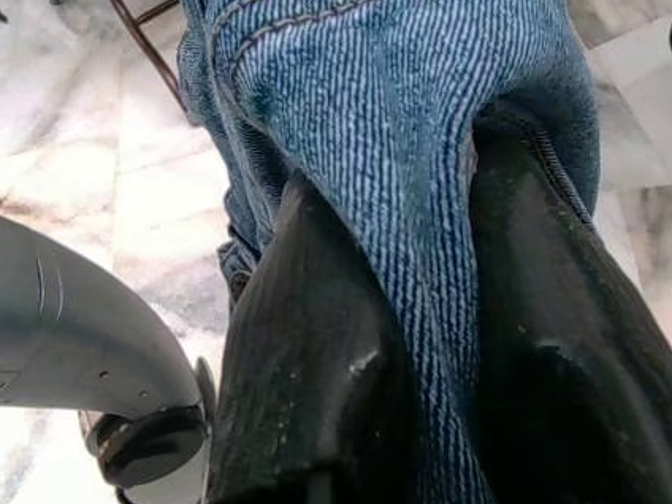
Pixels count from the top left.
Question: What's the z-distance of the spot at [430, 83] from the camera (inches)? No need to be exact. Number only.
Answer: 3

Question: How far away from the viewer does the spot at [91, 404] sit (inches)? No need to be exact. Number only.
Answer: 14

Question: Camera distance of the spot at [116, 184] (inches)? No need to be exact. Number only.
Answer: 42

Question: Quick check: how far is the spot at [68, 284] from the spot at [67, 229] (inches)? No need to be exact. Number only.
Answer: 30

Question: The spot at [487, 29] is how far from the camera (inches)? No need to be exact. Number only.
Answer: 3

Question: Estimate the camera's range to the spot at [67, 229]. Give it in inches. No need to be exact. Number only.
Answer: 40

